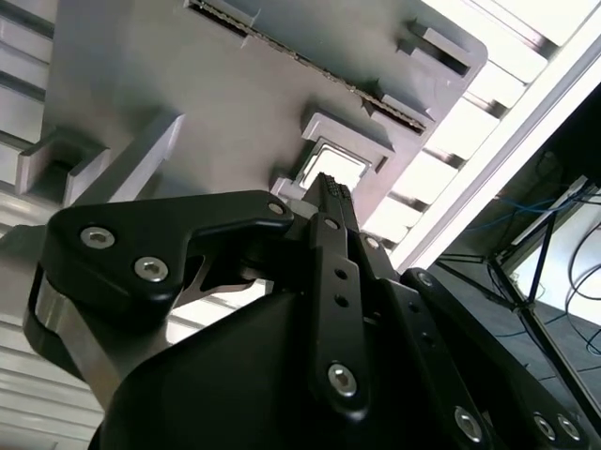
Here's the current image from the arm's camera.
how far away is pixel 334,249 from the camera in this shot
About 108 mm
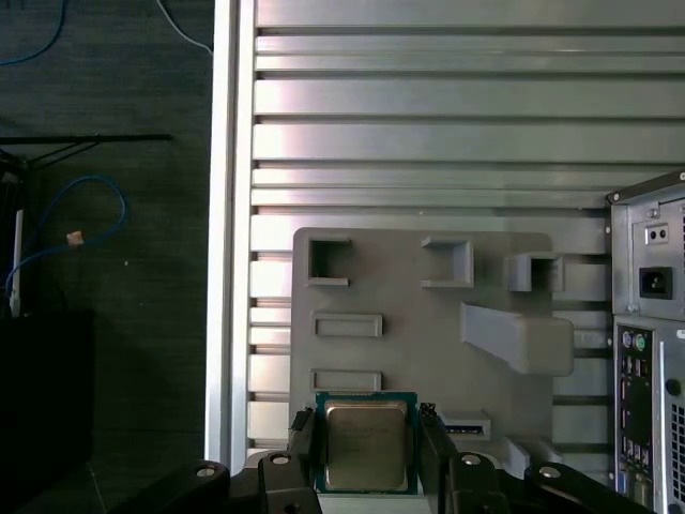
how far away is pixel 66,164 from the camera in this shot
About 1264 mm
